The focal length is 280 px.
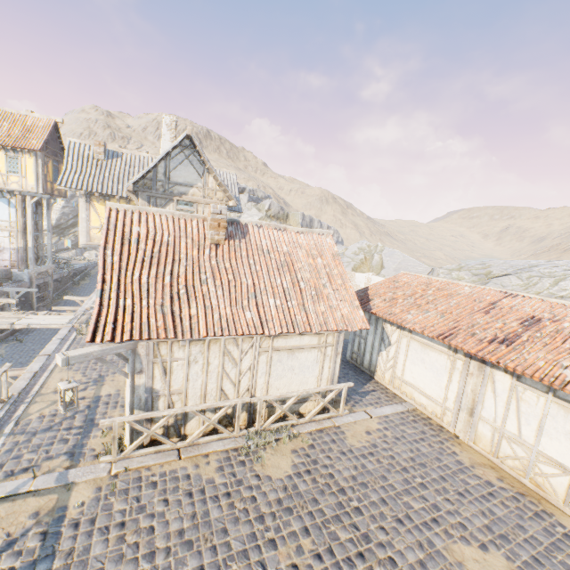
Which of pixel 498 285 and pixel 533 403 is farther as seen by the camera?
pixel 498 285

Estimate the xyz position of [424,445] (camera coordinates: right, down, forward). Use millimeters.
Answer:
(4126, 4759, 8438)

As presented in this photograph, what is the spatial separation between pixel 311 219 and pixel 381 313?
48052 millimetres

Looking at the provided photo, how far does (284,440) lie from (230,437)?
1.49 meters

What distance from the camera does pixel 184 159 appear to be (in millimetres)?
13867

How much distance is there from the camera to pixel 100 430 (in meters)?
7.64

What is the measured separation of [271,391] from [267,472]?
2.06 meters

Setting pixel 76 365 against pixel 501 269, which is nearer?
pixel 76 365

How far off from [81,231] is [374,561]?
1924cm

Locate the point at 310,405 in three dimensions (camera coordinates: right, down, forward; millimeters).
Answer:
(812, 3861, 9117)

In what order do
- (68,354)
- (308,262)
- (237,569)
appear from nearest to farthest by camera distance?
(237,569), (68,354), (308,262)

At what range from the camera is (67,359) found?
550cm

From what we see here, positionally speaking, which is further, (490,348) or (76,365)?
(76,365)

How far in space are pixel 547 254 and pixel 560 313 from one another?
88078mm

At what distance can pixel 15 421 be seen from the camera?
753 centimetres

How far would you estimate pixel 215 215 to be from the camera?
8.78 metres

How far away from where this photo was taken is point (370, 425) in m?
9.12

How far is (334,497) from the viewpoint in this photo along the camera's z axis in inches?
252

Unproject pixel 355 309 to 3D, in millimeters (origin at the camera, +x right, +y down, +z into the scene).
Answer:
(2380, 823, 9578)

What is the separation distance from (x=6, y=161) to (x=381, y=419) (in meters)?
29.1

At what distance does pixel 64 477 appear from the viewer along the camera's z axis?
6094 millimetres

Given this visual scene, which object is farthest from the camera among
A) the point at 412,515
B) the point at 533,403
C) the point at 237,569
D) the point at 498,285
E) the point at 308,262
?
the point at 498,285

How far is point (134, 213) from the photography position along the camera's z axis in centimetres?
852
